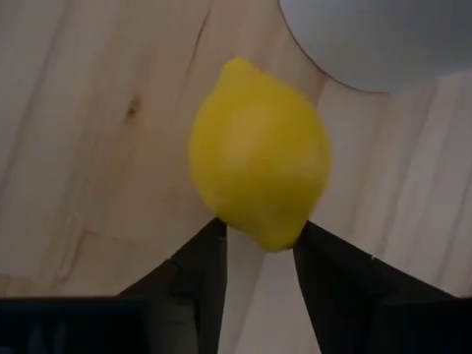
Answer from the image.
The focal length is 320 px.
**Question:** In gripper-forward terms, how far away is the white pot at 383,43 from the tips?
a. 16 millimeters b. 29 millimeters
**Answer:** a. 16 millimeters

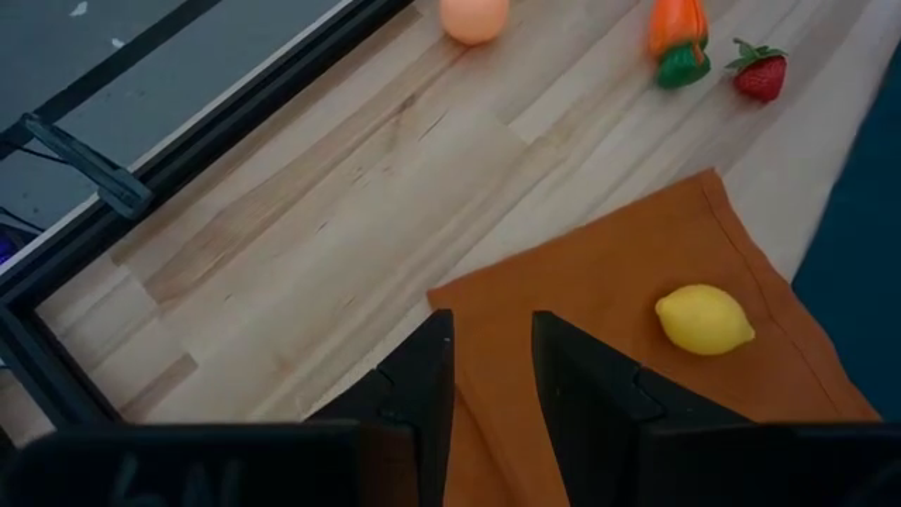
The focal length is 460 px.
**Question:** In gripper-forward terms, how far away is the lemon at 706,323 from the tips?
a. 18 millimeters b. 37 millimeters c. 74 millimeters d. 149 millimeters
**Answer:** d. 149 millimeters

